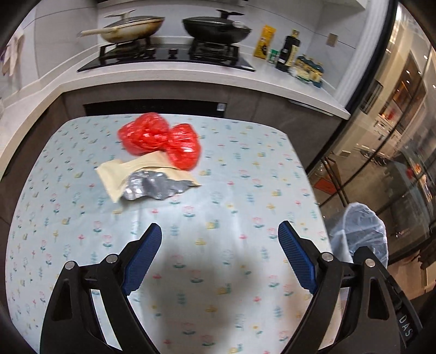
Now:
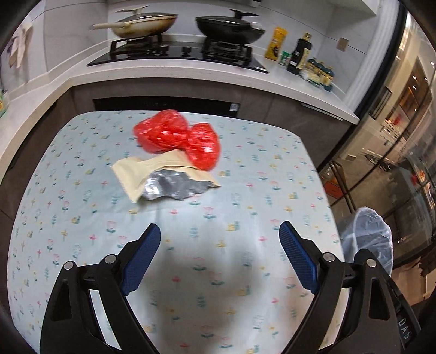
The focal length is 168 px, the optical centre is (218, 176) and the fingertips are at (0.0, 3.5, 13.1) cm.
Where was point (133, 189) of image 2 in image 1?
[114, 190]
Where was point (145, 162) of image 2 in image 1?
[126, 164]
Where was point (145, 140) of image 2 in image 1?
[129, 143]
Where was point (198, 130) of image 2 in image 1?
[177, 131]
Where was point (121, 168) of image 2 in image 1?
[105, 171]
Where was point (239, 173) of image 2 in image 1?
[220, 172]
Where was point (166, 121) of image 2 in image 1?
[146, 124]
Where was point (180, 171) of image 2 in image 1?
[160, 172]
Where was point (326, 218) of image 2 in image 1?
[313, 215]
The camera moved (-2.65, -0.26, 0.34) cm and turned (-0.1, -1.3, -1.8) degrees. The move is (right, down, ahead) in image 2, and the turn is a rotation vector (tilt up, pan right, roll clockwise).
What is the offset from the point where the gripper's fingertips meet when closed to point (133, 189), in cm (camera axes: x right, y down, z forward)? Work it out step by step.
Same point in image 1: (114, 190)
Lens distortion: too large to triangulate
Depth by eye ≈ 19.6 cm
Right of the camera ≈ -10.9 cm
Down from the camera ≈ 1.6 cm
From the fingertips = (right, down, depth) - fingertips = (-10.9, 1.6, 19.6) - (0.0, 3.5, 13.1) = (-10.9, -1.9, 6.5) cm
Between the fingers? no
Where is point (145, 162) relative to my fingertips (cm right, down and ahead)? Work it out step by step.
Same point in image 1: (126, 164)
Lens distortion: too large to triangulate
Depth by eye ≈ 21.1 cm
Right of the camera ≈ -9.9 cm
Down from the camera ≈ -1.9 cm
From the fingertips = (right, down, depth) - fingertips = (-9.9, -1.9, 21.1) - (0.0, 3.5, 13.1) = (-9.9, -5.4, 8.0) cm
Between the fingers? no
